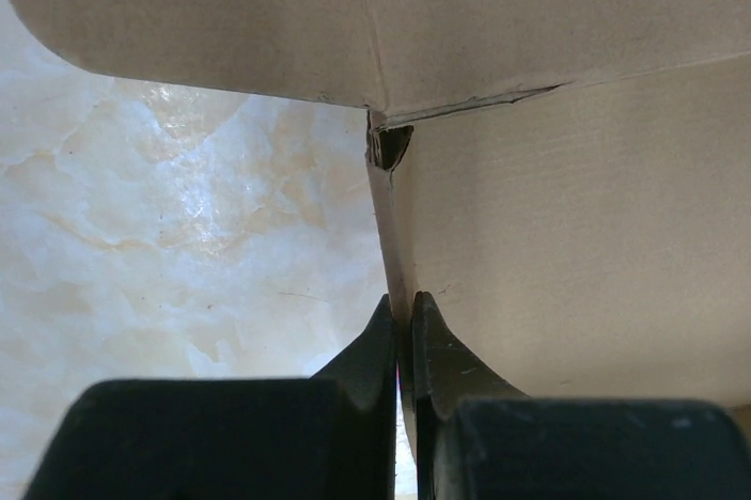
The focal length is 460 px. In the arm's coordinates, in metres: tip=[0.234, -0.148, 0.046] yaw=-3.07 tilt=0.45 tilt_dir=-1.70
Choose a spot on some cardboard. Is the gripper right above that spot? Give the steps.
Cardboard: pixel (616, 214)
Going straight down, the gripper lands at: (402, 268)
Gap right in the picture: about 0.083 m
Gap up in the picture: about 0.017 m
Picture right, in the arm's axes = (cos(yaw), sin(yaw)) = (cos(-3.07), sin(-3.07)) = (-0.997, -0.072)
Picture up, in the arm's axes = (-sin(yaw), cos(yaw)) = (0.072, -0.997)
Move = gap right * picture right + gap up * picture up = 0.083 * (-0.997, -0.072) + 0.017 * (0.072, -0.997) = (-0.082, -0.023) m
Target = tip + move = (0.234, -0.148) + (-0.082, -0.023) = (0.152, -0.171) m
Length of the move = sqrt((-0.082)^2 + (-0.023)^2) = 0.085 m
Lined up (within 0.02 m)? 0.085 >= 0.02, so no
